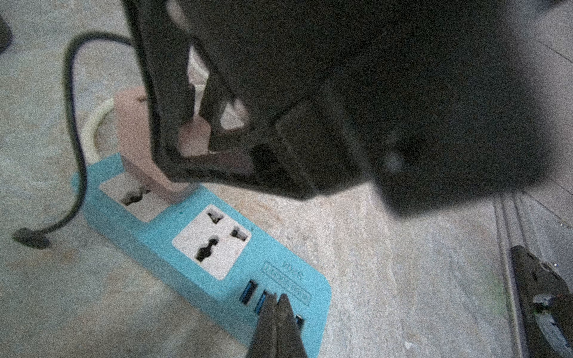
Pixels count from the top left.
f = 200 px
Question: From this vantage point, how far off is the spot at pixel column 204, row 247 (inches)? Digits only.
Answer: 4.6

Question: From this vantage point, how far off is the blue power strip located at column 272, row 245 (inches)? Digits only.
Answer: 5.2

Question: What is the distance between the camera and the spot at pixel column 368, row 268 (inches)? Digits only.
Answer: 7.1

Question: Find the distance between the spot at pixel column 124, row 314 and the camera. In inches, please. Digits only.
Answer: 4.2

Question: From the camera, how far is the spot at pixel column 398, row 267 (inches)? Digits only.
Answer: 7.6

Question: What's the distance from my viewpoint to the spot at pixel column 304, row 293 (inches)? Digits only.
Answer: 4.8

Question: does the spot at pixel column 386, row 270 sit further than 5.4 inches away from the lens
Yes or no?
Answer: yes

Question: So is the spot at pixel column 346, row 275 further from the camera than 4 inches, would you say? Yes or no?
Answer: yes

